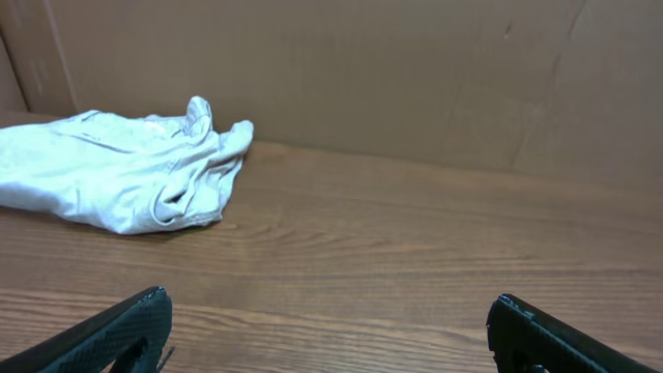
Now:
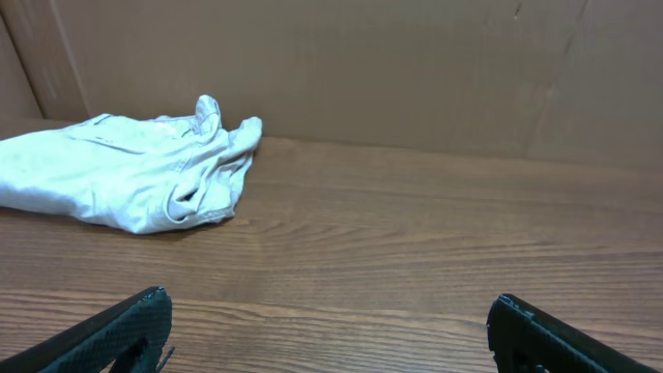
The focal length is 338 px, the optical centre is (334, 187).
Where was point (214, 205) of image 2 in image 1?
[202, 208]
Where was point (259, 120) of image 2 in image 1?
[251, 124]
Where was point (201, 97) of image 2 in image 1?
[193, 99]
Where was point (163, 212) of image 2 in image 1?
[149, 214]
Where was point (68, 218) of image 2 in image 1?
[50, 215]
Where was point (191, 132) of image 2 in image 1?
[181, 132]
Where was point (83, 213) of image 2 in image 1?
[66, 212]
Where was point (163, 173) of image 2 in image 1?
[151, 173]
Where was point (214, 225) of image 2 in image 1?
[201, 228]
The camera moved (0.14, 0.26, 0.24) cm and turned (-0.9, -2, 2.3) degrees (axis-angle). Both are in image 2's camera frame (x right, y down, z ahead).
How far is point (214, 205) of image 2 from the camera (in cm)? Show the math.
Match in image 1: (202, 208)
Lens distortion: small
With the camera's turn undone = (202, 208) rotated by (0.9, 2, -2.3) degrees = (216, 207)
Disparity in x = 216 − 214 = 2 px, too small to triangulate
Depth by eye ≈ 37.4 cm
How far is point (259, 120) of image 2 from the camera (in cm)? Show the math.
Match in image 1: (251, 124)
Lens distortion: small
With the camera's turn undone = (251, 124) rotated by (0.9, 2, -2.3) degrees = (261, 122)
Disparity in x = 261 − 259 = 2 px, too small to triangulate
Depth by eye ≈ 56.2 cm
